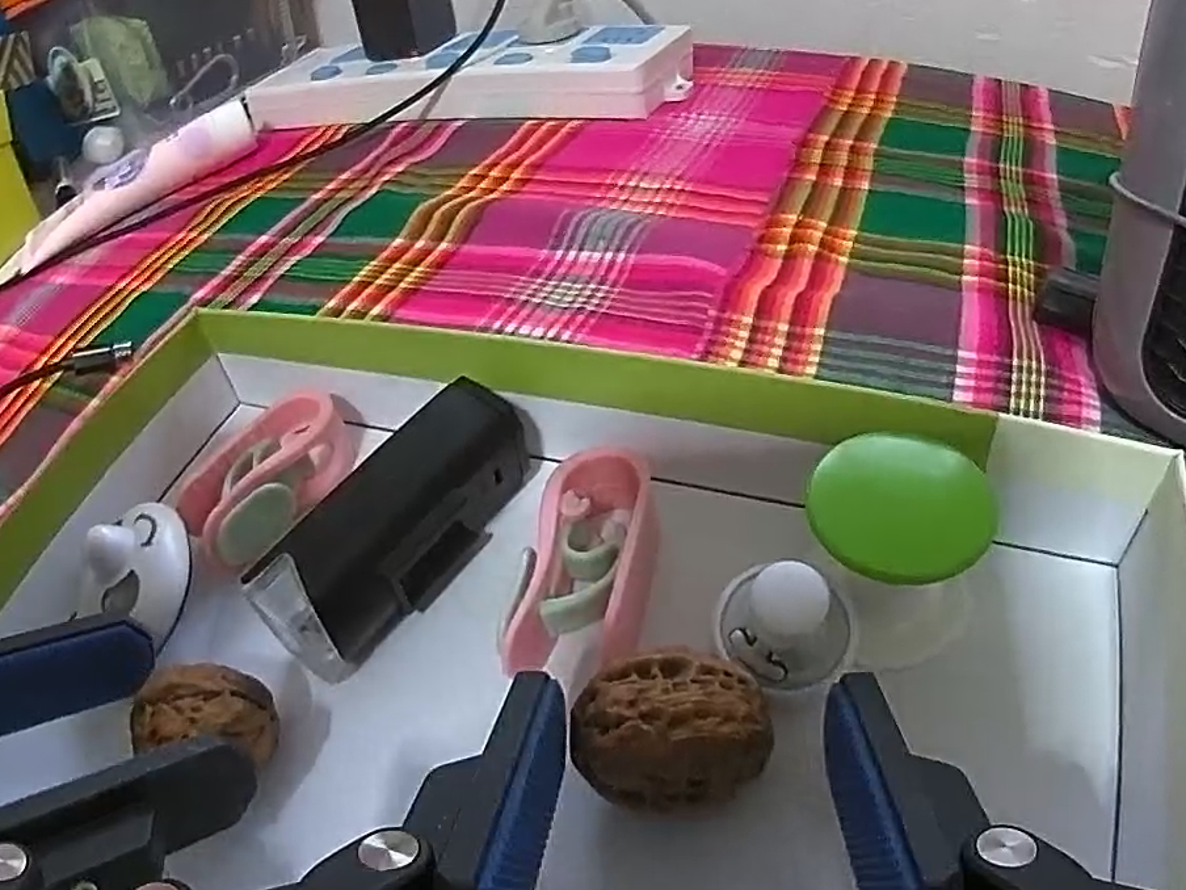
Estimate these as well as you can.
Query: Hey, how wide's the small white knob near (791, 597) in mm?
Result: approx. 13mm
